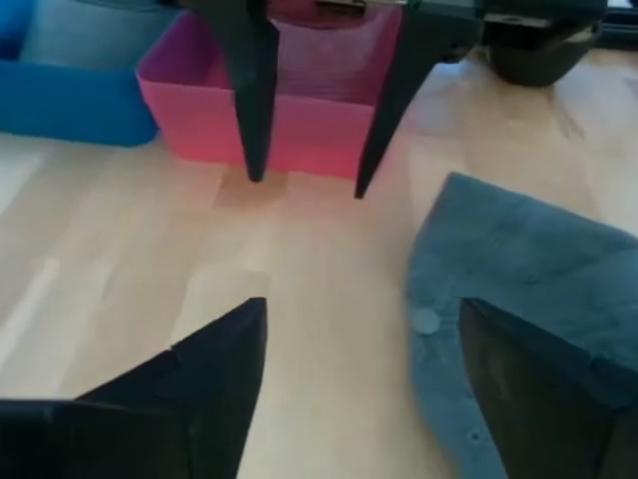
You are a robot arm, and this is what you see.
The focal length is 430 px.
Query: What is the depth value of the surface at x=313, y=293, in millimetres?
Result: Somewhere near 261 millimetres.
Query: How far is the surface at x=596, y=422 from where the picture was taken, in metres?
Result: Close to 0.057 metres.
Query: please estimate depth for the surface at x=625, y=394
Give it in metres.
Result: Roughly 0.062 metres.
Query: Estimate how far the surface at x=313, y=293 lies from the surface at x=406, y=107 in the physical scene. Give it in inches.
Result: It comes to 5.0 inches.
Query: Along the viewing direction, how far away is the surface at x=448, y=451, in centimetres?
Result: Somewhere near 19.9 centimetres.
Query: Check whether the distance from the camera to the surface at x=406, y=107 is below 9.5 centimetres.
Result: No.
